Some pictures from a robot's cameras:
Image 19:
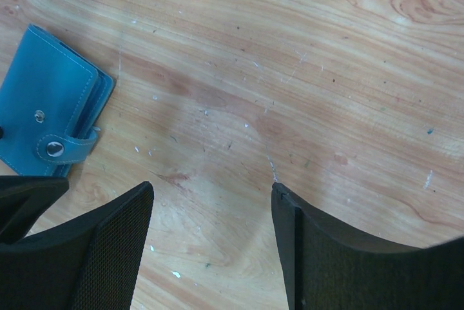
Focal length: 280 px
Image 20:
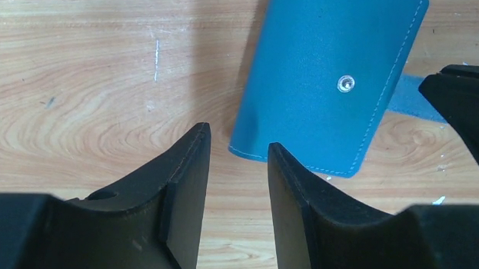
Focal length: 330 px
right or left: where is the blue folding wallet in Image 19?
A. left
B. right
A.
